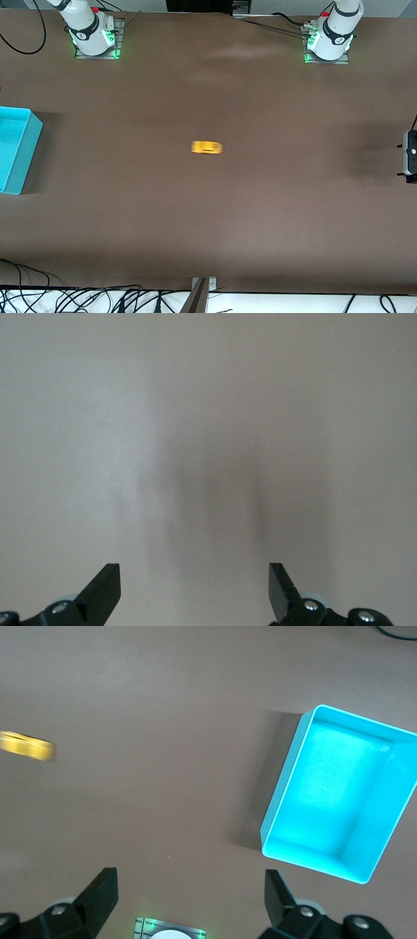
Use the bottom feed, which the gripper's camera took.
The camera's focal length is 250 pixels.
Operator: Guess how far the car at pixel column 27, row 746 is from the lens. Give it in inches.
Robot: 23.6 inches
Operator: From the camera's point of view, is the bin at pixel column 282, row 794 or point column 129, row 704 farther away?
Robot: point column 129, row 704
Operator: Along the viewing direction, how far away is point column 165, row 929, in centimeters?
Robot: 69.3 centimeters
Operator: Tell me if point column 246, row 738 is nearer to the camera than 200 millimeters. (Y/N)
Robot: N
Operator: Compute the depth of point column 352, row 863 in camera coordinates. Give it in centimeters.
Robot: 57.6 centimeters
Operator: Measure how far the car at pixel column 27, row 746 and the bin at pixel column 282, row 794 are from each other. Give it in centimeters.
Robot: 59.9 centimeters
